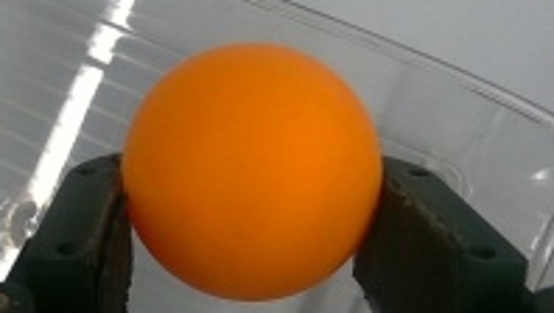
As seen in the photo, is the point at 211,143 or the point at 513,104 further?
the point at 513,104

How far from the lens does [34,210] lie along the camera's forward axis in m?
0.210

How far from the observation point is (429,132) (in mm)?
216

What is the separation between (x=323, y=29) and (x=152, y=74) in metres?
0.062

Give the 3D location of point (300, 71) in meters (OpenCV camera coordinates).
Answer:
(0.003, -0.012, 0.090)

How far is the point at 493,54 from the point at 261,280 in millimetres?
164

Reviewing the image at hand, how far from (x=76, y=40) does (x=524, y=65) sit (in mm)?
156

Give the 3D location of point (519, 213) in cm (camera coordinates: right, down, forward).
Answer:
(7.9, 1.9, 21.4)

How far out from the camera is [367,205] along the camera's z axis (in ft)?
0.281

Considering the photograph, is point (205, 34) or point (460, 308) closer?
point (460, 308)

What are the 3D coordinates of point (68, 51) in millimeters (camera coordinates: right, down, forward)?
(-76, -38, 215)

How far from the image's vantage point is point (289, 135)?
8.0 centimetres

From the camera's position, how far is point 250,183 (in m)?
0.077

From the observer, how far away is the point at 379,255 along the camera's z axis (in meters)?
0.088

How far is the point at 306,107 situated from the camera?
8.3 cm

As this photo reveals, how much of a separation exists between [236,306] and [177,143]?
0.139 metres

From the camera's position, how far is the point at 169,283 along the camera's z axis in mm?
208

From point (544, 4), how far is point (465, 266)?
17.7cm

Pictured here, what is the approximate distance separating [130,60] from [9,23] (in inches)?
1.90

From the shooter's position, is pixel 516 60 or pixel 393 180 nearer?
pixel 393 180

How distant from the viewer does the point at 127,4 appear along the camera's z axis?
217 mm
